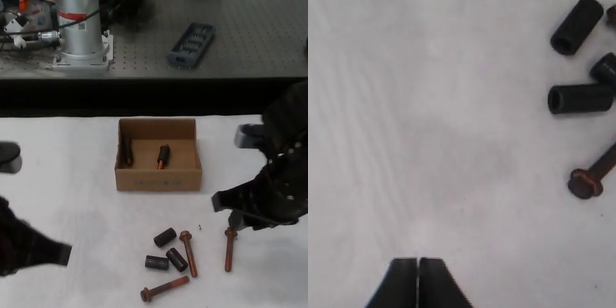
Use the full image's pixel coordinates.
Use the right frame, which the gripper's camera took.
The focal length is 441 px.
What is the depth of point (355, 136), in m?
0.255
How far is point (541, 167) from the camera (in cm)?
27.3
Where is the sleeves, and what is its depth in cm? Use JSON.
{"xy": [580, 98], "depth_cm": 25.9}
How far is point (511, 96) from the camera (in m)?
0.276
